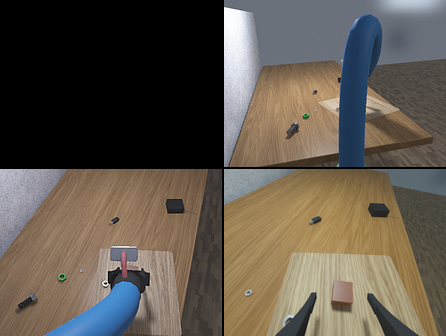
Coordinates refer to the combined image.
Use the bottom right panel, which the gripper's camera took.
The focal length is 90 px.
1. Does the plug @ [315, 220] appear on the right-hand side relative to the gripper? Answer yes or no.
No
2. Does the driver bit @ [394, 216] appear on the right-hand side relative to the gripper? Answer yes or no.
Yes
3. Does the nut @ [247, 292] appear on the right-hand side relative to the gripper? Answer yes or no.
No
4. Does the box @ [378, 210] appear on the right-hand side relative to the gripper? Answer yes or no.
Yes
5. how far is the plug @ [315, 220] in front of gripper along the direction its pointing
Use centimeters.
That'd be 21.7 cm.
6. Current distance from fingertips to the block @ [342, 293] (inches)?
1.6 in from the fingertips.
